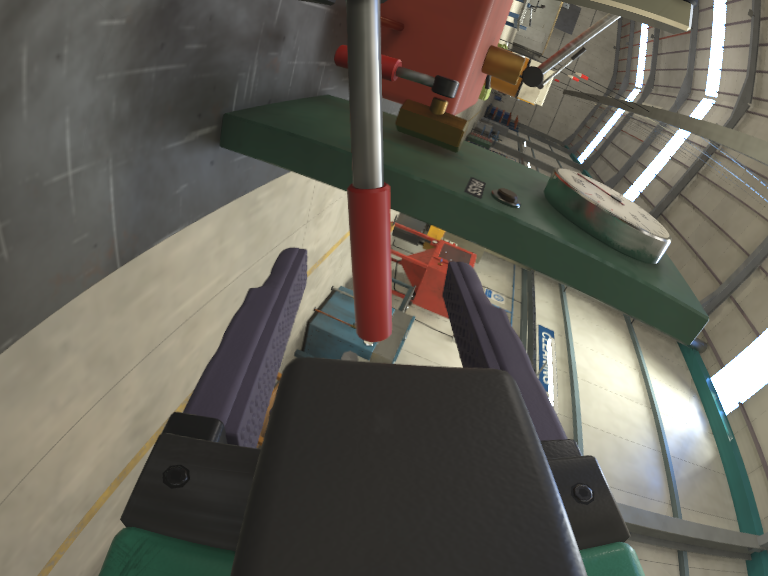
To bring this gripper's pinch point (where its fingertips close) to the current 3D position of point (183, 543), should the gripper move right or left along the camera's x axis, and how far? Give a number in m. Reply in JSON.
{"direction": "left", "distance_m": 0.025}

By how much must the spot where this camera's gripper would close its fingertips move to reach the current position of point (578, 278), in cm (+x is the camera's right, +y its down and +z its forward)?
(14.1, 0.0, 9.1)

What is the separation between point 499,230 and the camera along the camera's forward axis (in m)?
0.262

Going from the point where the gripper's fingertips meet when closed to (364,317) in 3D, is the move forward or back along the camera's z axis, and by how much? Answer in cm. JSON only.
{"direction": "forward", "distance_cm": 6.1}

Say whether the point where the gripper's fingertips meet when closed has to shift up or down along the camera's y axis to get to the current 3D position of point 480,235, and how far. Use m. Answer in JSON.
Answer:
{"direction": "up", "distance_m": 0.030}

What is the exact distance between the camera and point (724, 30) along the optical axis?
9706mm

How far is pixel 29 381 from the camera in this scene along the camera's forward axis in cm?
88.1

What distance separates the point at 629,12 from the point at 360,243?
17.3 centimetres

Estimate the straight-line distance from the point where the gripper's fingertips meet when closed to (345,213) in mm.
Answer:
3628

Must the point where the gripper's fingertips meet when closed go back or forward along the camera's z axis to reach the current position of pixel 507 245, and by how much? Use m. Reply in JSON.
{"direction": "forward", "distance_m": 0.097}

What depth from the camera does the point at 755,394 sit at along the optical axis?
5194mm

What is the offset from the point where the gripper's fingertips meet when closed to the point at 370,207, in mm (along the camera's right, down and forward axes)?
(-4, -33, 27)

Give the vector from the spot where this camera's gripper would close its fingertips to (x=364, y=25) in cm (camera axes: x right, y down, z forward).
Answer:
(-0.6, -11.2, -1.5)

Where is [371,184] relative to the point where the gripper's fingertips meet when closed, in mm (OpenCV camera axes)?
(-3, -45, 24)

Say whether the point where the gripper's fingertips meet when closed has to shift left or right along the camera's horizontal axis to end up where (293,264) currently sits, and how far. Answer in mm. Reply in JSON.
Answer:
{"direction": "left", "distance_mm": 31}

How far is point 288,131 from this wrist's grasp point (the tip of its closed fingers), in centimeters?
16.7

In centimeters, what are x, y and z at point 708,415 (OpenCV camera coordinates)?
(655.4, 257.5, 586.2)

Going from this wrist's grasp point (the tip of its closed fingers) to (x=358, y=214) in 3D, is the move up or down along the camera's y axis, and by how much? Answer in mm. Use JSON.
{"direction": "up", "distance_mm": 30}
